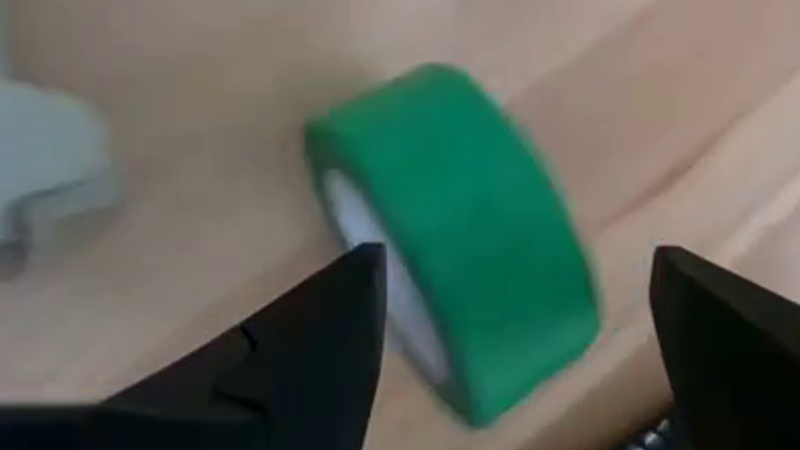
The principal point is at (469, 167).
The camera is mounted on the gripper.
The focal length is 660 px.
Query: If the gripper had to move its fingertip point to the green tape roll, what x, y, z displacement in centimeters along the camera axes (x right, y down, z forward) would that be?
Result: (-1.5, -1.5, -0.7)
